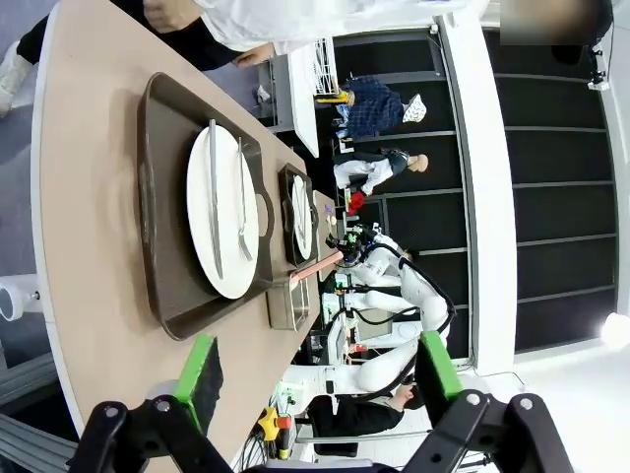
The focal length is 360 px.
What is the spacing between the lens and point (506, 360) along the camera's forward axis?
424.2 centimetres

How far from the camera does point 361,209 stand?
4950 millimetres

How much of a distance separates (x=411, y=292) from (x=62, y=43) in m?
1.402

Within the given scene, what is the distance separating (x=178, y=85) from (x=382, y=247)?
127.8 cm

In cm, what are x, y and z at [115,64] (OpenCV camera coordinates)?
(-19.7, -17.7, 28.8)

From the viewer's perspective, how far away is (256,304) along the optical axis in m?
0.666

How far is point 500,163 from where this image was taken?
418.4 cm

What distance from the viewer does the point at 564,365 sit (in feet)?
12.376

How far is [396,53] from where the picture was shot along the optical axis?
4659 millimetres

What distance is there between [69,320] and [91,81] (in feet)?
0.680

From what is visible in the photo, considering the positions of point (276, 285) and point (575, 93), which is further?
point (575, 93)

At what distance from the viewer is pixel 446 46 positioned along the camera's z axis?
4.313m

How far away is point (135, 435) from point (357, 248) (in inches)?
58.33

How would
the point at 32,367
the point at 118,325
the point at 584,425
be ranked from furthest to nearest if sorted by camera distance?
the point at 584,425 → the point at 32,367 → the point at 118,325

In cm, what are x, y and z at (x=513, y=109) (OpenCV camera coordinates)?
(270.1, -178.5, 409.0)

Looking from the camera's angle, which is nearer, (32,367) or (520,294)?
(32,367)

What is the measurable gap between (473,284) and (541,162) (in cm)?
191.9

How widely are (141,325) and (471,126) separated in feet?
15.756

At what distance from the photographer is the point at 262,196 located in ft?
2.458

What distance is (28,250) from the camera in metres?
0.891

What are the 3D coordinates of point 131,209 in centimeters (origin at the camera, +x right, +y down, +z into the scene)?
(-18.0, -3.2, 32.2)

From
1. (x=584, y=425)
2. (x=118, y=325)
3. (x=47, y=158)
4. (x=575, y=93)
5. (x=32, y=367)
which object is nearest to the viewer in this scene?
(x=47, y=158)

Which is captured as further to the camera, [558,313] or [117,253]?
[558,313]
